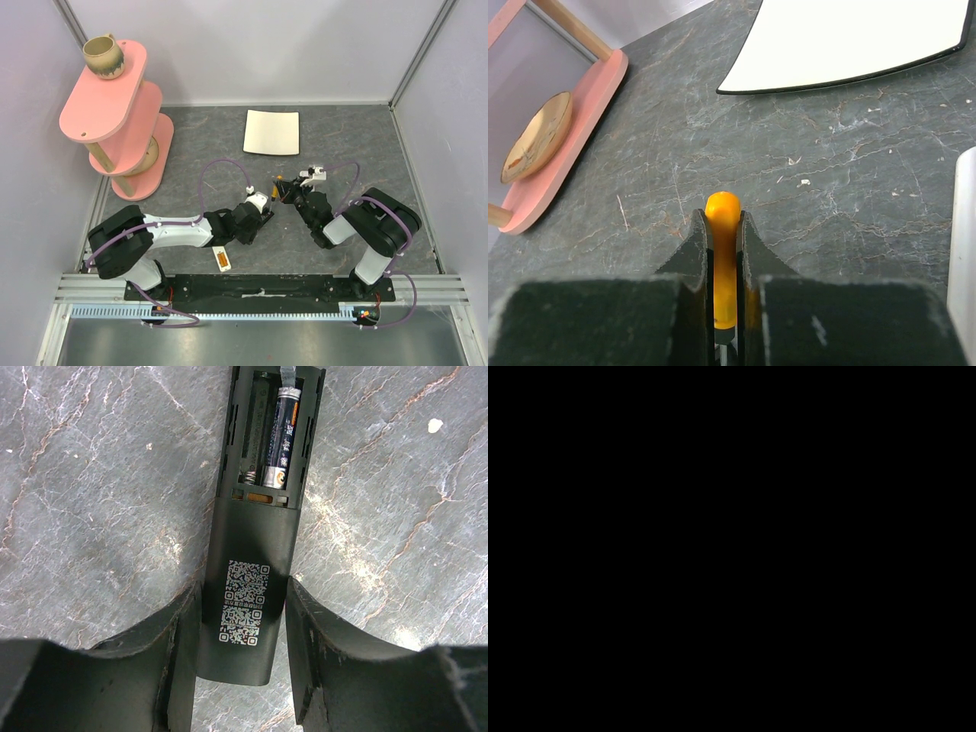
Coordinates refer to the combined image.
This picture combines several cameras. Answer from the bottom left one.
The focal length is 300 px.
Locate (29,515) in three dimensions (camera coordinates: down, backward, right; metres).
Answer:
(-0.016, -0.141, -0.104)

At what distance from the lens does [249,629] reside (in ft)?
0.460

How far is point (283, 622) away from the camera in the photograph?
0.159 meters

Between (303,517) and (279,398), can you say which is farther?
(303,517)

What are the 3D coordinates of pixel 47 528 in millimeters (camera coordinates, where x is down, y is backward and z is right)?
(-10, -142, -97)

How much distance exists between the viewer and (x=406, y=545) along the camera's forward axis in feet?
0.504

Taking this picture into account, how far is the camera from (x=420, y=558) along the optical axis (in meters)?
0.156

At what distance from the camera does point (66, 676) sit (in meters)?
0.042

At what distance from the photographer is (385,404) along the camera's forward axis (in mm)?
139

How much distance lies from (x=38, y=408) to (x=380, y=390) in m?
0.155

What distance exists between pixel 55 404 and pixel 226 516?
9.1 cm

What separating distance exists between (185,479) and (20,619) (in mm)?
111

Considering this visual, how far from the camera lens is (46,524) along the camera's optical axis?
0.142 metres

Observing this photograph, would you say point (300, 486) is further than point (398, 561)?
No

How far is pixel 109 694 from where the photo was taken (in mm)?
53

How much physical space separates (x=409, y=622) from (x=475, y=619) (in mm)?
38
